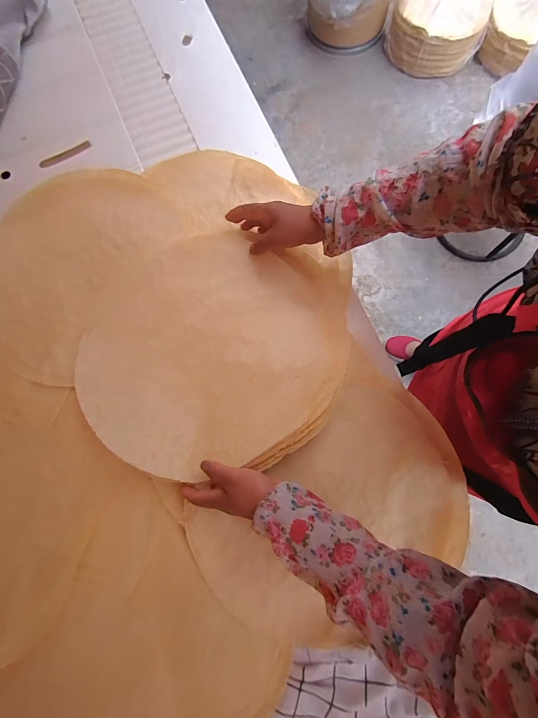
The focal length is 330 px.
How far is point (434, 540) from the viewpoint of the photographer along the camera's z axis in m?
0.465

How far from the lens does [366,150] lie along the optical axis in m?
1.424

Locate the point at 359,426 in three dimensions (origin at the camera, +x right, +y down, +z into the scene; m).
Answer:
(0.137, 0.102, 0.493)

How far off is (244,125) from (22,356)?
55.6cm

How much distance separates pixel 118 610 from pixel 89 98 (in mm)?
874

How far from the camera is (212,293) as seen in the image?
508mm

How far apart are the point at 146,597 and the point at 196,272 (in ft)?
1.544

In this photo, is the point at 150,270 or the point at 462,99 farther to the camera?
the point at 462,99

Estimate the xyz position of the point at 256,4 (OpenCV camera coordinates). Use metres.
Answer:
(-0.059, -1.708, 1.576)

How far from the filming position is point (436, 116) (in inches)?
55.66

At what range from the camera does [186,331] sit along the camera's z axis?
498 mm

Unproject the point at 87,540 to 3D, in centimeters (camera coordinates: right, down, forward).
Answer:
(-25.8, 25.8, 46.3)

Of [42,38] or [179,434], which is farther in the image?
[42,38]

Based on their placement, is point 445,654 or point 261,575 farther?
point 261,575

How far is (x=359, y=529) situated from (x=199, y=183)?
58.8 cm

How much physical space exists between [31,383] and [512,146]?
664mm

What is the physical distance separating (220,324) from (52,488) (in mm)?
346

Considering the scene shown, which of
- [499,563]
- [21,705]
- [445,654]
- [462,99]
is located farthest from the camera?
[462,99]

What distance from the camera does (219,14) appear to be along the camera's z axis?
5.172ft

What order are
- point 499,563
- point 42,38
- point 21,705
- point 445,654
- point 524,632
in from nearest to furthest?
point 524,632 → point 445,654 → point 21,705 → point 42,38 → point 499,563

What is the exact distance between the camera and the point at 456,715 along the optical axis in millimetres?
252

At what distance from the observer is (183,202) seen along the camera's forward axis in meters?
0.574

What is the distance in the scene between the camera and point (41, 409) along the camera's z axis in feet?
1.641
